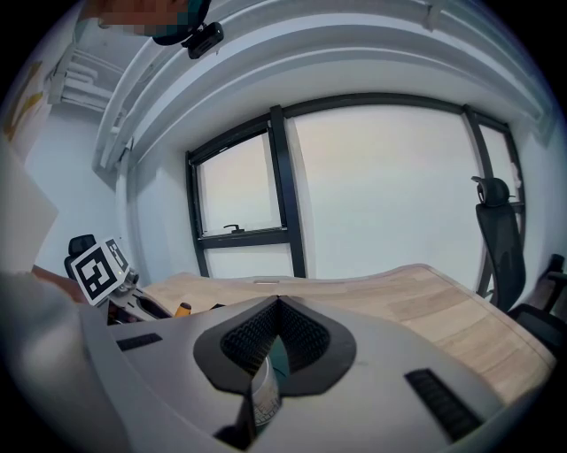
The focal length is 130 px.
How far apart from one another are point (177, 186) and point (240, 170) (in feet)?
1.816

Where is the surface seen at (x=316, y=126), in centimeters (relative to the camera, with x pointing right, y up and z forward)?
(22.2, 67.1, 72.9)

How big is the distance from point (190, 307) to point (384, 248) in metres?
0.940

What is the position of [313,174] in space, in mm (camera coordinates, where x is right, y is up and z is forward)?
(190, 338, 782)

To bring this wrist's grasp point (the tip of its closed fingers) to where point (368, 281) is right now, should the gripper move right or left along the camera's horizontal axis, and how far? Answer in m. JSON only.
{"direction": "right", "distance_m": 0.302}

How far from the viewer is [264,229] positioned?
34.81 inches

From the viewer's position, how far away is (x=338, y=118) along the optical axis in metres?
0.679

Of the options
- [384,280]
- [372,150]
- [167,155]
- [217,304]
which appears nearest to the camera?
[217,304]

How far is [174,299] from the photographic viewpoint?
41.9 centimetres

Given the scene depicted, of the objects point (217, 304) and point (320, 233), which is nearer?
point (217, 304)

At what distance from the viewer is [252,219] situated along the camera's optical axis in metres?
0.924

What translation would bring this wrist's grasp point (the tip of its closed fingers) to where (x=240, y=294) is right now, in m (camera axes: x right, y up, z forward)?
(-0.148, -0.187, 0.351)

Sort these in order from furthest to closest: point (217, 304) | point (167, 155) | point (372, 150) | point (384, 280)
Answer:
point (167, 155), point (372, 150), point (384, 280), point (217, 304)

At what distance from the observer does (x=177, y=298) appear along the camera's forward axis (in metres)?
0.427

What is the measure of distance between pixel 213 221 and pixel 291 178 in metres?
0.717

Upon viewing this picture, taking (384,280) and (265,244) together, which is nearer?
(384,280)

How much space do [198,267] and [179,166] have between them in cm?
88.0

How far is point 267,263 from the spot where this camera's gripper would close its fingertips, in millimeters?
830

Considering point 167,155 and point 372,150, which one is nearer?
point 372,150

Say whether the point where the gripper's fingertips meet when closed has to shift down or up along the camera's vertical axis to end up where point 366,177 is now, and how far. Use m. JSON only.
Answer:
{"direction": "up", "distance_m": 0.362}

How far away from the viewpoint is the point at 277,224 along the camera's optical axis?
876mm

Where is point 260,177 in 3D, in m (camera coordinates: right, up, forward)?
(-0.145, 0.352, 0.865)

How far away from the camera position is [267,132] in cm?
76.3

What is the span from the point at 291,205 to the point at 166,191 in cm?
94.4

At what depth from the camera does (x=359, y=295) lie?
0.345m

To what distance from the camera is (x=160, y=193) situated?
775 millimetres

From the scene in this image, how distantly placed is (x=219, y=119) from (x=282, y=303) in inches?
43.75
